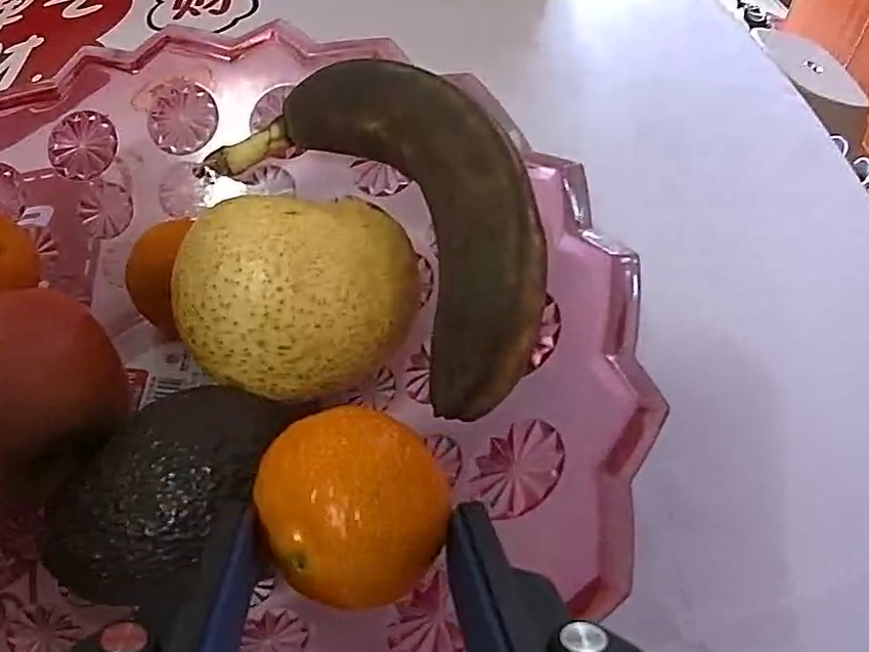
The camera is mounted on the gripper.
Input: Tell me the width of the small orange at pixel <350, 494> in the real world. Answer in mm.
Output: 35 millimeters
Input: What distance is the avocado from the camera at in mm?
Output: 144 millimeters
